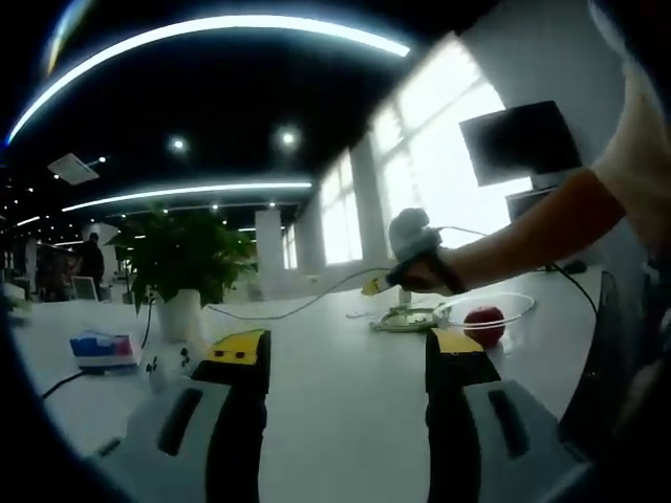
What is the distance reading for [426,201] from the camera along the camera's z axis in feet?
6.275

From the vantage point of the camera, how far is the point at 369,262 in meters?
2.918

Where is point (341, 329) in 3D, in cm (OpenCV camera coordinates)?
(-0.6, 21.2, 49.6)

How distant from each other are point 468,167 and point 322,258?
3696 millimetres

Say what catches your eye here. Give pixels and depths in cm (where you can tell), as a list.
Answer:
- small blue-and-white box (103,350)
- clear round container (483,314)
- round green-rimmed clear plastic lid (404,318)
- white worktop (336,418): 16.4 cm

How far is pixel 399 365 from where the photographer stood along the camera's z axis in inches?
10.67

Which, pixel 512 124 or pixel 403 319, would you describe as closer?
pixel 403 319

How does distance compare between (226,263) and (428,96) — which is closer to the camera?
(226,263)

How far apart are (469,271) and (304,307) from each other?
0.711 m

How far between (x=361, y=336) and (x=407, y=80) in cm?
251.3

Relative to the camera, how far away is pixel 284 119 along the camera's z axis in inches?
104.02

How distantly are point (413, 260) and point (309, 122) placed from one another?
10.012ft

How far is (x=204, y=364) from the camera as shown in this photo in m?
0.069

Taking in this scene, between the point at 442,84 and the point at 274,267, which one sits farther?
the point at 274,267

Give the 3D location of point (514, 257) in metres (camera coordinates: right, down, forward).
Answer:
(0.215, 0.022, 0.218)

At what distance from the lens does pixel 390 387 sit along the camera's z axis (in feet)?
0.705

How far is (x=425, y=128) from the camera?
179.8 cm

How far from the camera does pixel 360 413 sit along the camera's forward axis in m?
0.171
